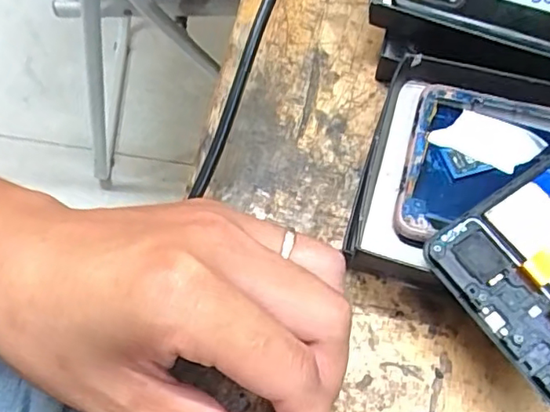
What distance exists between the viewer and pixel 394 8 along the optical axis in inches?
10.55

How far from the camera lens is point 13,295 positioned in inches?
7.20

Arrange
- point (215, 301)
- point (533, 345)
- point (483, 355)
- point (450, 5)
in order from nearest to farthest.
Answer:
point (215, 301) → point (533, 345) → point (483, 355) → point (450, 5)

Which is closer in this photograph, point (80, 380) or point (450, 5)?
point (80, 380)

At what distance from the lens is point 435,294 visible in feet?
0.766

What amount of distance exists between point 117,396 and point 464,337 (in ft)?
0.445

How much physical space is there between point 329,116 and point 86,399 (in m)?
0.168

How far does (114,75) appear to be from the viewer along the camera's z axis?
1216 millimetres

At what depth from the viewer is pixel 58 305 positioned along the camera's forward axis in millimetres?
175

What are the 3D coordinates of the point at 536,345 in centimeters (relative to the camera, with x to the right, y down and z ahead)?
(8.8, 4.8, 18.6)

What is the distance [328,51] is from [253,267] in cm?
15.4

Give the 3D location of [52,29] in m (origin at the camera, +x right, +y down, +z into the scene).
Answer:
(-0.453, -0.357, 1.203)

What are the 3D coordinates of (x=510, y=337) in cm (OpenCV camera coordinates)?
(8.0, 4.5, 18.8)

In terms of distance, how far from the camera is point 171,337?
163mm

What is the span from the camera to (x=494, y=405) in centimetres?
21.3

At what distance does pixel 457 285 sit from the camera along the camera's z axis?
19.6 centimetres

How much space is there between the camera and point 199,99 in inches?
44.93

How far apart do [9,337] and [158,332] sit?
0.056 metres

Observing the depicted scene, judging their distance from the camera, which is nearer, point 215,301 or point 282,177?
point 215,301

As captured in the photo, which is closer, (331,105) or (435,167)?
(435,167)

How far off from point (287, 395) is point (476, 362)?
91mm

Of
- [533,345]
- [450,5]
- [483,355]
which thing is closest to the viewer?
[533,345]
